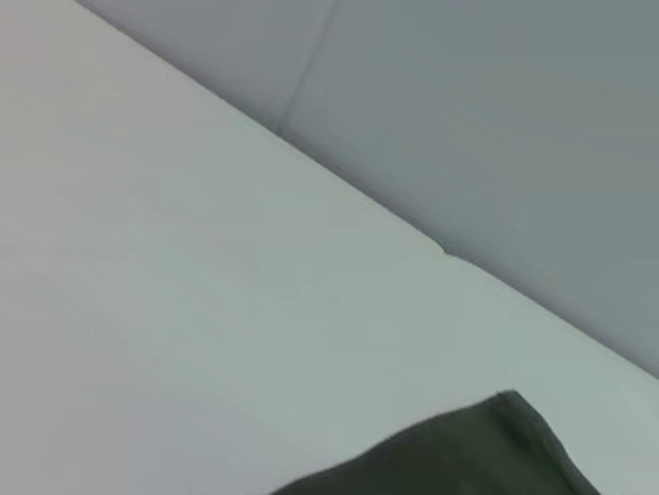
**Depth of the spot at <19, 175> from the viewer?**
64.4 centimeters.

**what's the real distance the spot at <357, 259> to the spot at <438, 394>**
17.7 centimeters.

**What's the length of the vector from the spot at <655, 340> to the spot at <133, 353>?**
45.9 centimeters.

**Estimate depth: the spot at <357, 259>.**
78.1 centimeters.

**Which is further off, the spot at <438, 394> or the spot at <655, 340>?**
The spot at <655, 340>.

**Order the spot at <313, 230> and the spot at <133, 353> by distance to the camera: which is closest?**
The spot at <133, 353>.

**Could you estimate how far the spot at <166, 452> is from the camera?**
44.4 centimeters.

